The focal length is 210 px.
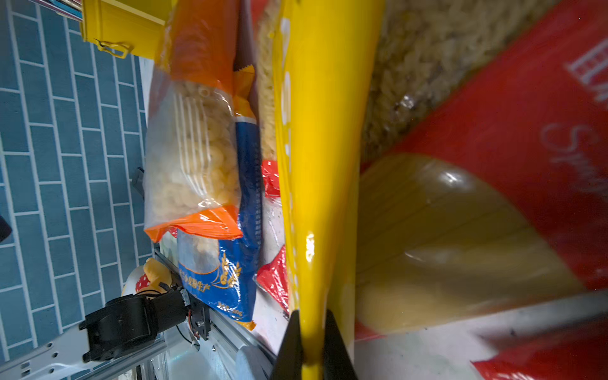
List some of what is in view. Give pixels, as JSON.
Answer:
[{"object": "yellow spaghetti pack", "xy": [324, 148]}]

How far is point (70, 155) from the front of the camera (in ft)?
1.754

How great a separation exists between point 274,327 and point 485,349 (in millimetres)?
210

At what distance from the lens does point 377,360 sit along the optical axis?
0.163 metres

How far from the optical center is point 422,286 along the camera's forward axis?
0.109 m

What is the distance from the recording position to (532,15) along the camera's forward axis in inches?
3.02

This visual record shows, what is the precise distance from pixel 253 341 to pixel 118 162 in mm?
614

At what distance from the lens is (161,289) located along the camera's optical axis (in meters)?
0.510

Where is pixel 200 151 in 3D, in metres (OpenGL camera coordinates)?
(-0.092, 0.037, -0.182)

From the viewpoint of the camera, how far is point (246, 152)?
0.218 meters

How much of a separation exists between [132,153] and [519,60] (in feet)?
2.643

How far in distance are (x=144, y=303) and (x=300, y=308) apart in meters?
0.443

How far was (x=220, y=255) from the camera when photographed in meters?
0.237

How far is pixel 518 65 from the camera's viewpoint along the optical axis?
0.072m

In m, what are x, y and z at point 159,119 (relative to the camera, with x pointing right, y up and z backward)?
(-0.149, 0.073, -0.214)

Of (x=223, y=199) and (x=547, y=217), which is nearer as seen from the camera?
(x=547, y=217)

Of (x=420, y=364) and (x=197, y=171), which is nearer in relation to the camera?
(x=420, y=364)

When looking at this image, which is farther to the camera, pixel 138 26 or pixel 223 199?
pixel 138 26
